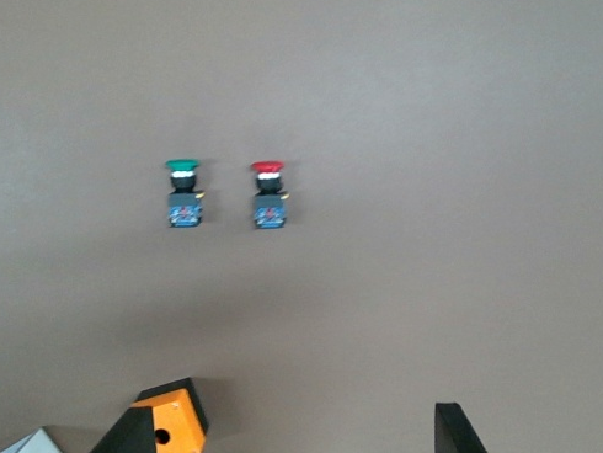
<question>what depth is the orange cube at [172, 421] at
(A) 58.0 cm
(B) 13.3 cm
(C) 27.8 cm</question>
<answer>A</answer>
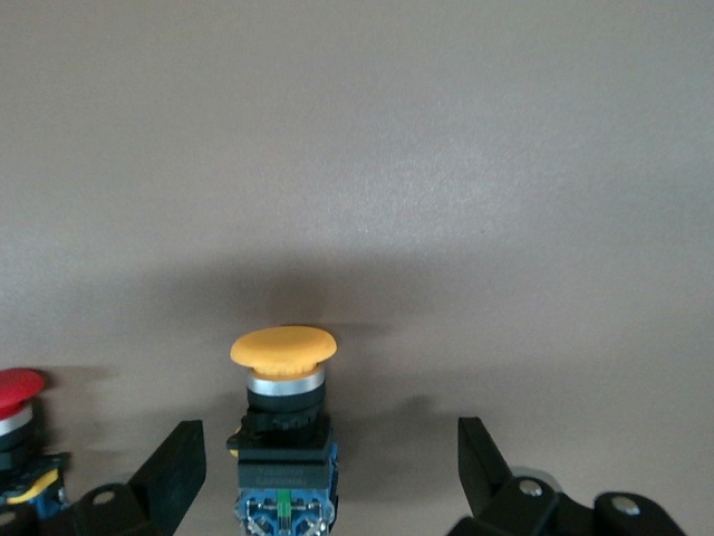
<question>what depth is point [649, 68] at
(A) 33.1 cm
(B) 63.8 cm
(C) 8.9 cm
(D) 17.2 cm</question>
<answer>D</answer>
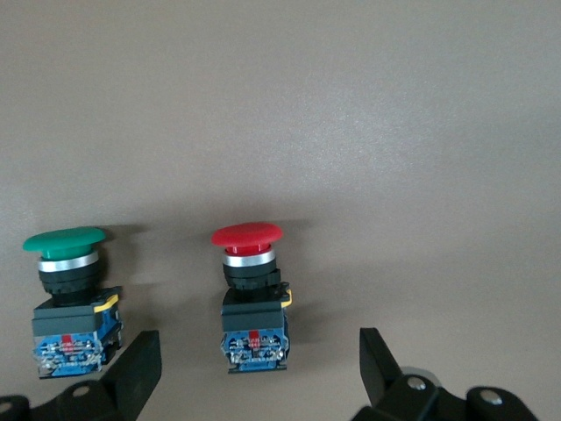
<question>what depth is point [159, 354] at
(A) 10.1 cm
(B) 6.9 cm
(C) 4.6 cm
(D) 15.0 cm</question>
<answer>D</answer>
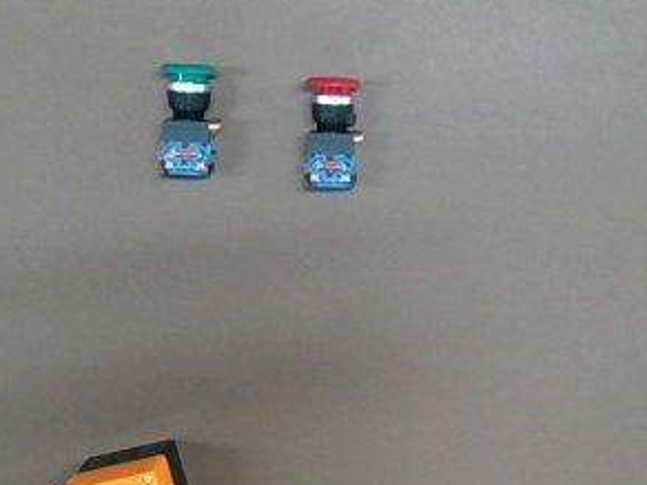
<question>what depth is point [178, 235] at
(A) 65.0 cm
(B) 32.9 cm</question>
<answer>A</answer>
